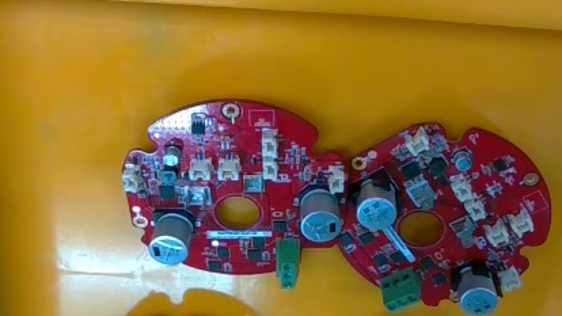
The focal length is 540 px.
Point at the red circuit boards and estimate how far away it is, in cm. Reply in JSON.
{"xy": [232, 200], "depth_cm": 22.6}
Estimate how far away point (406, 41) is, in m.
0.206
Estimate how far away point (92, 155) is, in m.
0.222
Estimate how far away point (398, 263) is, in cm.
23.8
